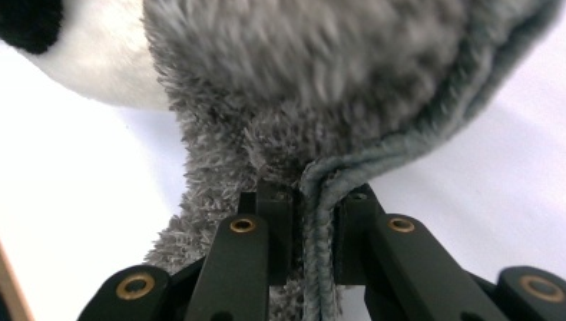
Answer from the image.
Of the spot at pixel (x=347, y=158) and the spot at pixel (x=12, y=199), which is a longer way from the camera?
A) the spot at pixel (x=12, y=199)
B) the spot at pixel (x=347, y=158)
A) the spot at pixel (x=12, y=199)
Give me the range from the camera to the grey cloth near (x=347, y=72).
A) 481 millimetres
B) 263 millimetres
C) 144 millimetres
D) 79 millimetres
D) 79 millimetres
In this picture, how far from the camera is the spot at pixel (x=122, y=214)?
A) 56 millimetres
B) 97 millimetres
C) 171 millimetres
D) 299 millimetres
C) 171 millimetres
Work out whether the spot at pixel (x=386, y=56) or the spot at pixel (x=35, y=221) is the more distant one.
A) the spot at pixel (x=386, y=56)
B) the spot at pixel (x=35, y=221)
B) the spot at pixel (x=35, y=221)
